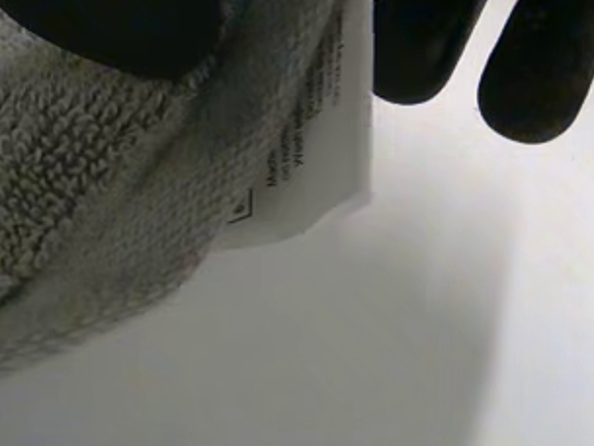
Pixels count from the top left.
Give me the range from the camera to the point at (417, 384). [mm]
Somewhere near 188 mm.

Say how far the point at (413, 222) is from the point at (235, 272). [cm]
I get 6.5 cm.

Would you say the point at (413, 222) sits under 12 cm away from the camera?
nope

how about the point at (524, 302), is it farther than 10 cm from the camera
yep

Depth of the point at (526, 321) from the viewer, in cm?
Estimated at 21.8 cm.

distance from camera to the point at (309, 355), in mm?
It's roughly 183 mm from the lens.

